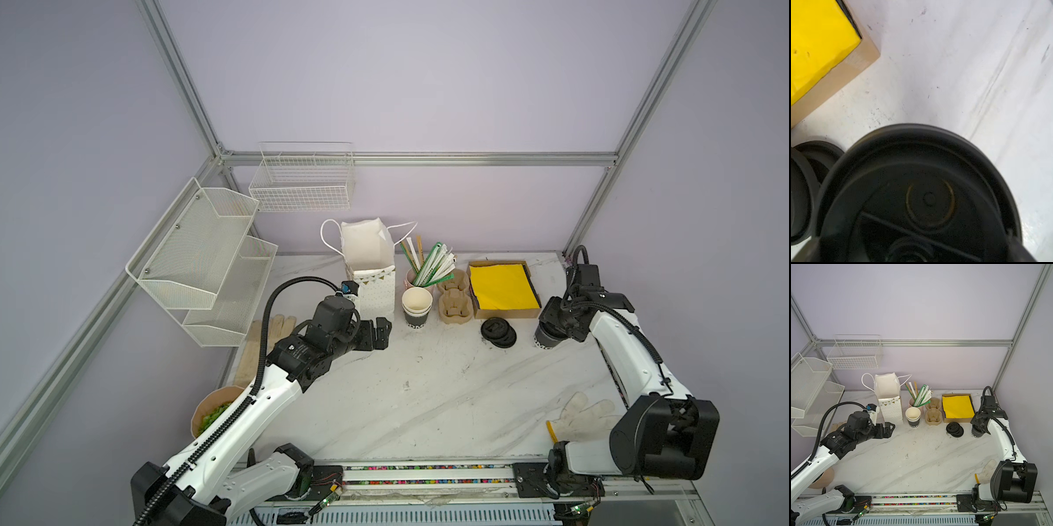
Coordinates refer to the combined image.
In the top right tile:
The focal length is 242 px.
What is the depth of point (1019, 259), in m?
0.07
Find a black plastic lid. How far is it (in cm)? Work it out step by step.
Position in the image: (916, 202)
Edges: (813, 228), (1020, 228)
Size in the image = 1020 - 813 = 207 px
Physical size ≈ 8.2 cm
Distance = focal length × physical size / size in the image = 242 × 8.2 / 207 = 9.6 cm
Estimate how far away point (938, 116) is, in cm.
24.0
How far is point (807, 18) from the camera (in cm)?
21.4
